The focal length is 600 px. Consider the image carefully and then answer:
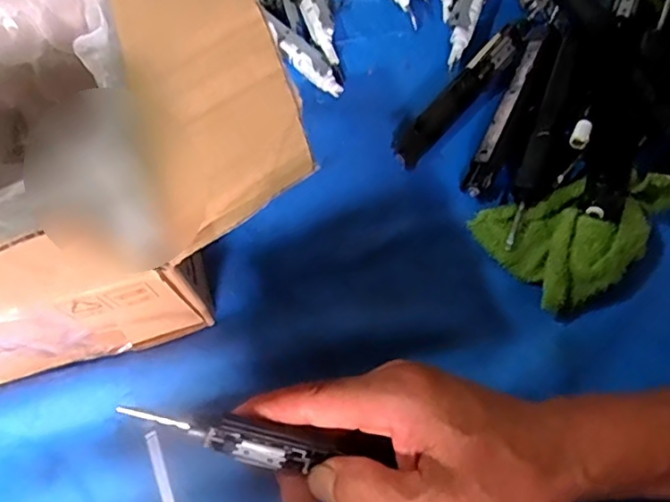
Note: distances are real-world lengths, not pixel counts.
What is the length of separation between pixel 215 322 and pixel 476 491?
6.96 inches

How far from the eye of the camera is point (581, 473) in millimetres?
259

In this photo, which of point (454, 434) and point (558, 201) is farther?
point (558, 201)

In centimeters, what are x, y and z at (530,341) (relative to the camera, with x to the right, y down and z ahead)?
(11.2, 5.2, 34.0)

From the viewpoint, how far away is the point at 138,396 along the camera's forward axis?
335mm

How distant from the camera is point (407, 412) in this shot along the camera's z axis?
0.260 metres

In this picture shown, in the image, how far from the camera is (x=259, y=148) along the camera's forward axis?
0.265m

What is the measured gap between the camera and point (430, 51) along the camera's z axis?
16.66 inches

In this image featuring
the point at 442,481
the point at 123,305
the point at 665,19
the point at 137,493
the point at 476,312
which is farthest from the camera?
the point at 665,19

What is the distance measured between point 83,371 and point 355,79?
0.261 meters

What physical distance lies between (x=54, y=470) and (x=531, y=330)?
0.276 m

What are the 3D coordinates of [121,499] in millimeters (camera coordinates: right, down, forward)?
(-113, 131, 314)

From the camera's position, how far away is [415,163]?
38.7 centimetres

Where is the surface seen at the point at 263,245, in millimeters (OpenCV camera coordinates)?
(-45, -4, 375)

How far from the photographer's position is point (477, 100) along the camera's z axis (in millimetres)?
409

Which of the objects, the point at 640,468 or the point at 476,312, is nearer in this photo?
the point at 640,468

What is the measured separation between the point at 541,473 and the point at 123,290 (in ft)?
0.659

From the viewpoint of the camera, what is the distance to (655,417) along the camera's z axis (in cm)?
26.8

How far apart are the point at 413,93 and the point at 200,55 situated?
0.568 feet

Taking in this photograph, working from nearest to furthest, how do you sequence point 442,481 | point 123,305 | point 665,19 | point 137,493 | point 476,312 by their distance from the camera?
point 442,481 → point 123,305 → point 137,493 → point 476,312 → point 665,19

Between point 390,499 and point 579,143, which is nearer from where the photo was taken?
point 390,499

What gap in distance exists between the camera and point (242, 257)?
1.218ft

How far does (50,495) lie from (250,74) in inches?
9.59
